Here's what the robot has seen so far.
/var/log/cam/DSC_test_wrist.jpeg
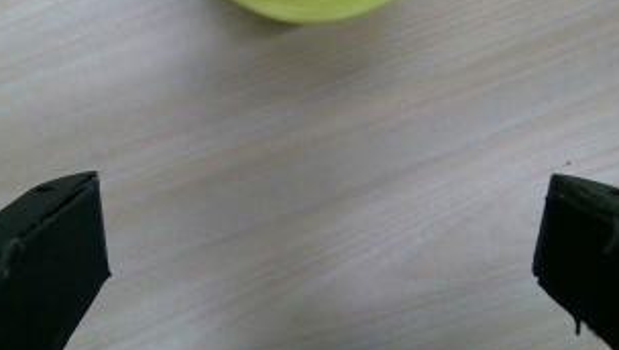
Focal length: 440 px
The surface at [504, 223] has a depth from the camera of 0.18 meters.
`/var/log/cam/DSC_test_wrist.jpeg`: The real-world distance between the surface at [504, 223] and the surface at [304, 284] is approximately 0.08 meters.
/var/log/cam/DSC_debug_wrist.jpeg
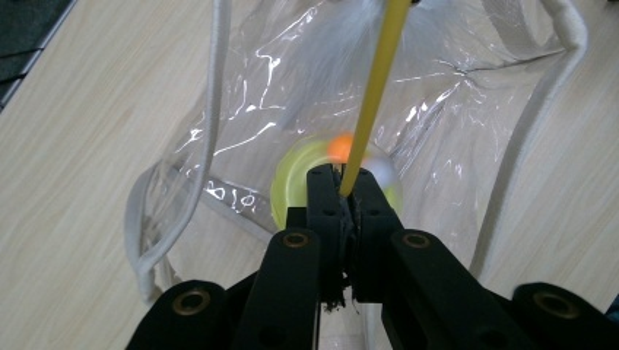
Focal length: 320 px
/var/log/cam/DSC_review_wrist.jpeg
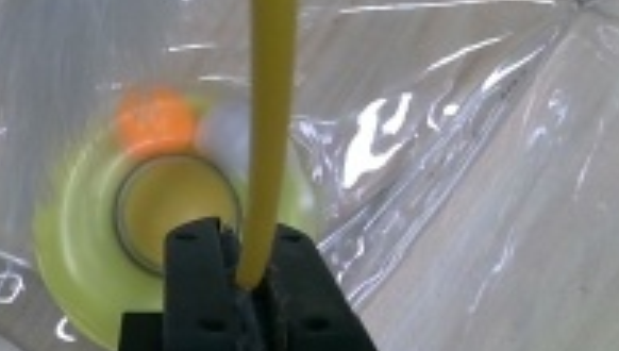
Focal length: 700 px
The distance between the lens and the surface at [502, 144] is 0.28 meters.
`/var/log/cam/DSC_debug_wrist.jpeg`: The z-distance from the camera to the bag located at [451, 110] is 0.30 meters.
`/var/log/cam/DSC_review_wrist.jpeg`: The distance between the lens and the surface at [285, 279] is 0.10 meters.
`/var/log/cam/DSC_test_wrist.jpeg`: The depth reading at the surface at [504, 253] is 0.18 meters.
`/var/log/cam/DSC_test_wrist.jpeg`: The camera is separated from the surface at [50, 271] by 0.07 meters.
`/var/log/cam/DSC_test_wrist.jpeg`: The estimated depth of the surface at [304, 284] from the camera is 0.17 meters.
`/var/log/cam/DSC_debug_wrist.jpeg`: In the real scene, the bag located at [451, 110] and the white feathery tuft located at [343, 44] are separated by 0.12 meters, point to point.
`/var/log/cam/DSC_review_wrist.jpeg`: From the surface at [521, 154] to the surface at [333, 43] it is 0.08 meters.
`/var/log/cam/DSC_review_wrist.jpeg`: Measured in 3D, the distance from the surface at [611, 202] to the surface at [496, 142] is 0.05 meters.
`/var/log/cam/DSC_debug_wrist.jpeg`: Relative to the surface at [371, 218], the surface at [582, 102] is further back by 0.22 meters.
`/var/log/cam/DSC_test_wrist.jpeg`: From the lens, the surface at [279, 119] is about 0.17 meters away.
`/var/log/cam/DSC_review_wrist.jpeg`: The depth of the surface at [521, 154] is 0.28 meters.
